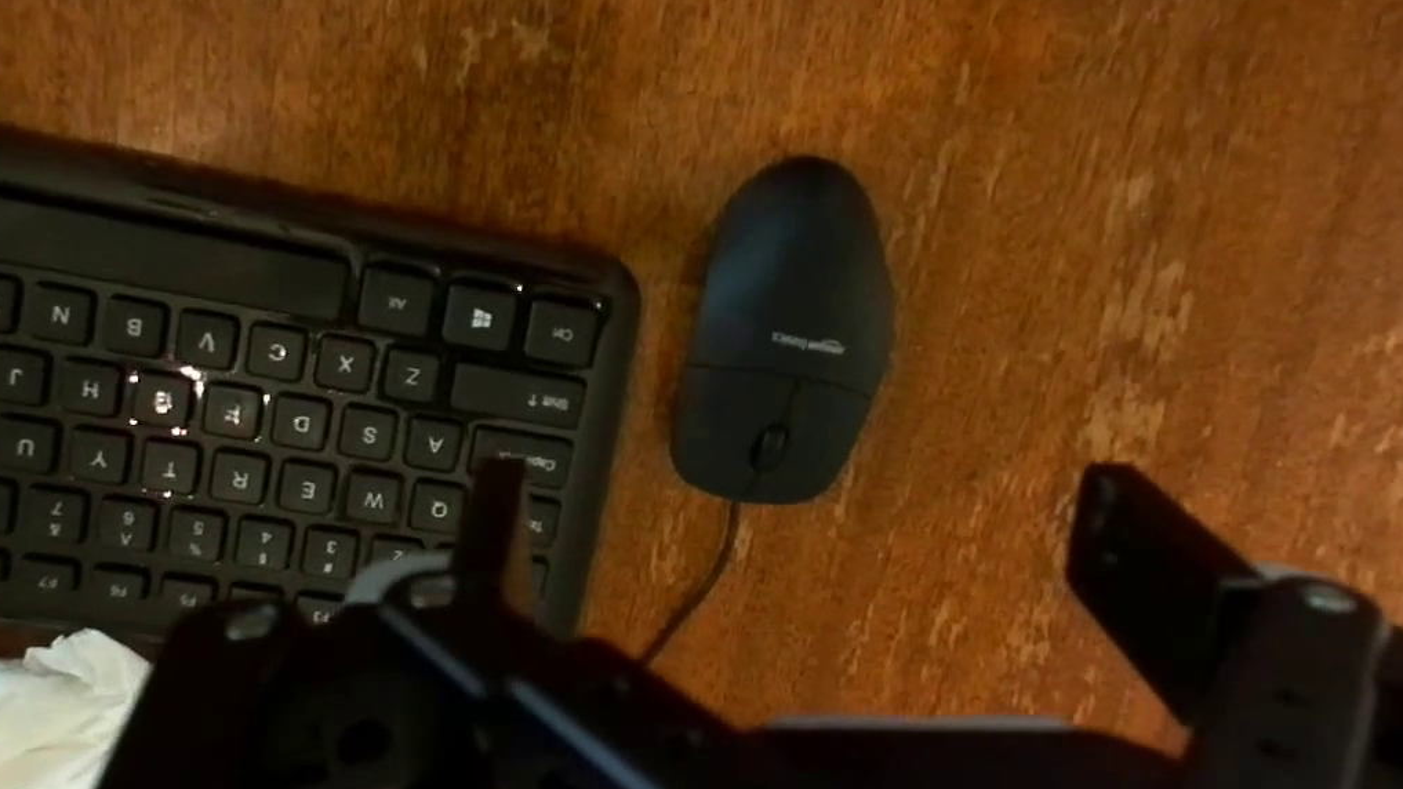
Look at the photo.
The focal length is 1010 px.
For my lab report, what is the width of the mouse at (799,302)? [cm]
Somewhere near 6.0 cm.
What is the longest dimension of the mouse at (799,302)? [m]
Roughly 0.105 m at its longest.
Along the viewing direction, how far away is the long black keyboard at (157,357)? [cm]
That's 27.8 cm.
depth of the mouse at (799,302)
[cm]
The camera is 28.7 cm from the mouse at (799,302).
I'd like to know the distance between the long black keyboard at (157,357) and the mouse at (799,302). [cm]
That's roughly 17.9 cm.
